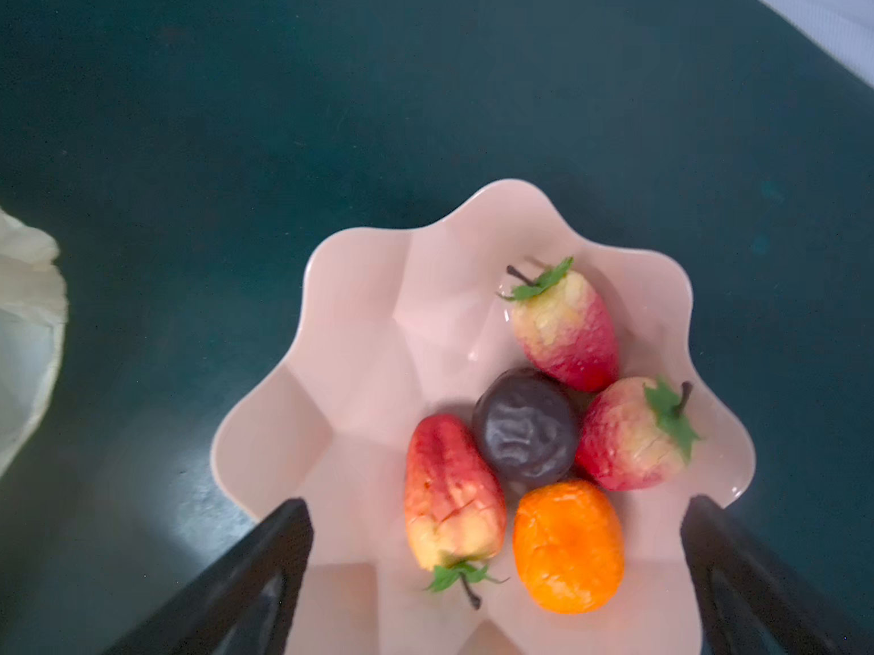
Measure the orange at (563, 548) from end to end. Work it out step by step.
Physical size ~ 5.8 cm
Opposite edges: (515, 557), (622, 538)
Size in the image = sqrt((622 - 515)**2 + (557 - 538)**2) = 109 px
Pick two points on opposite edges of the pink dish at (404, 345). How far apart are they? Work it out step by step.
Physical size ~ 25.4 cm
Opposite edges: (227, 417), (735, 417)
Size in the image = 735 - 227 = 508 px
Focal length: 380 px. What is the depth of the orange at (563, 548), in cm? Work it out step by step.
Distance = focal length * physical size / size in the image = 380 * 5.8 / 109 = 20.2 cm
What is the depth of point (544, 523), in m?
0.202
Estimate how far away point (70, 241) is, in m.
0.241
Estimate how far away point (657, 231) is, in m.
0.289
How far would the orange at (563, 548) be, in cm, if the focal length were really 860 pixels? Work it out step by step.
Distance = focal length * physical size / size in the image = 860 * 5.8 / 109 = 45.8 cm
